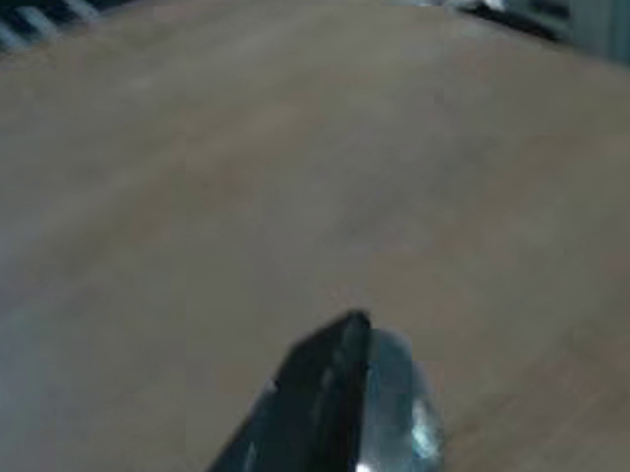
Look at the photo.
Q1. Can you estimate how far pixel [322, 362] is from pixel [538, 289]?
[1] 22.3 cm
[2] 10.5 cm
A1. 1

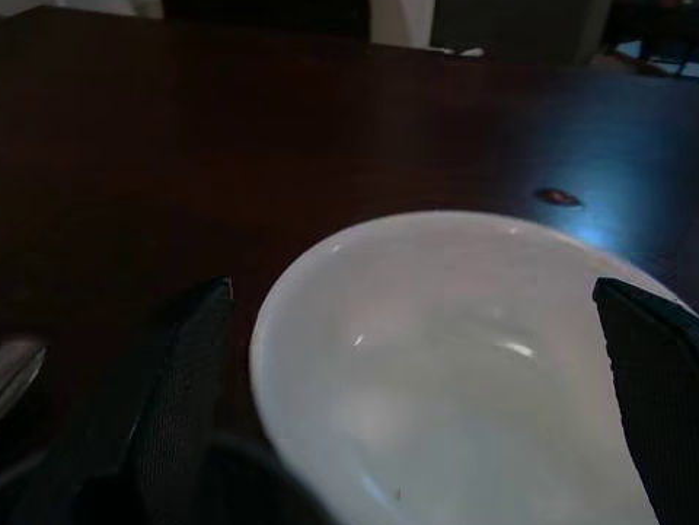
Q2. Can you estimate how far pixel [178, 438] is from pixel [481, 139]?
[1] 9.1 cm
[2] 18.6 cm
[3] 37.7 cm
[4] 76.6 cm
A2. 3

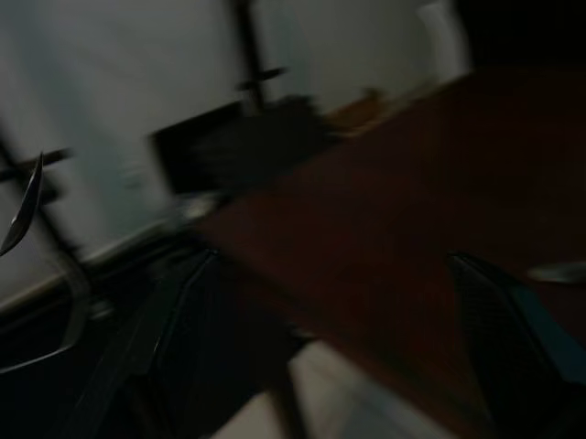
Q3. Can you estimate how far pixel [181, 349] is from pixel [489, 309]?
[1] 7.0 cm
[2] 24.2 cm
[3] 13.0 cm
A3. 1

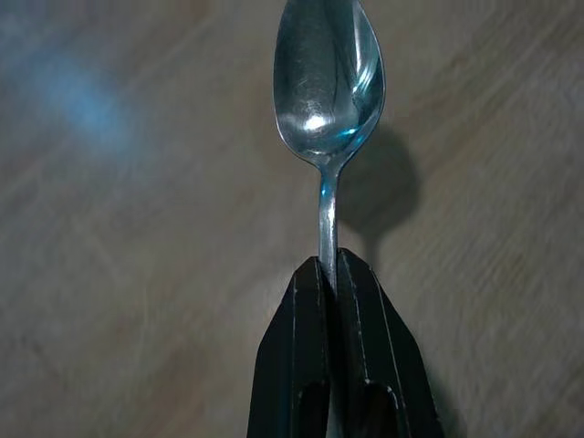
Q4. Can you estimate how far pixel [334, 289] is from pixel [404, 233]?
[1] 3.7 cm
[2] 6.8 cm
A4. 2

